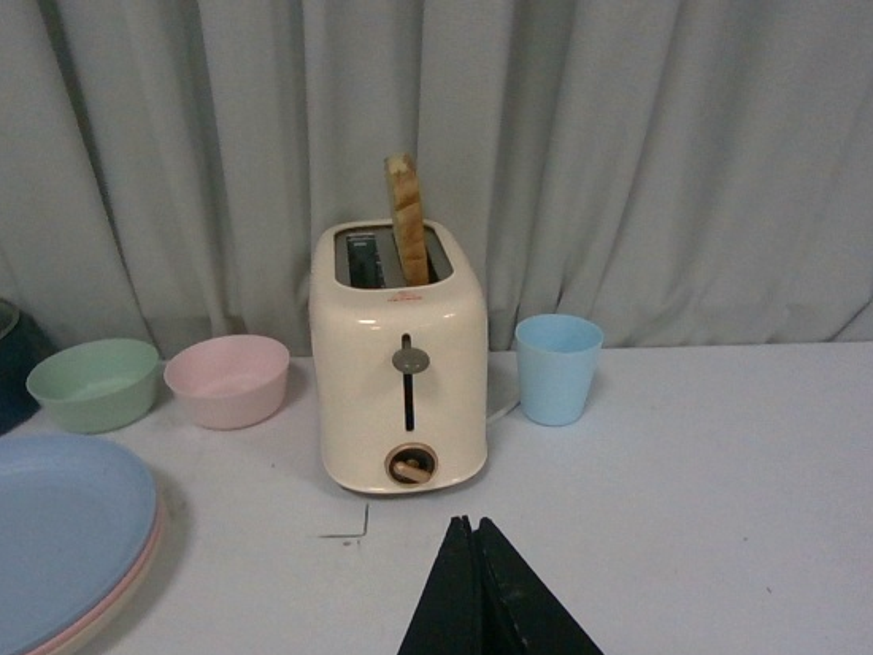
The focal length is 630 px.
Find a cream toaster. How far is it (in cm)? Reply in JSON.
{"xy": [399, 348], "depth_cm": 42.3}
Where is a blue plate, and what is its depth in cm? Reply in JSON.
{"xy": [15, 532], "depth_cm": 46.7}
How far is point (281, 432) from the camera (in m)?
0.580
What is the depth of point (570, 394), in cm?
55.4
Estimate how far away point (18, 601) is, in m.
0.415
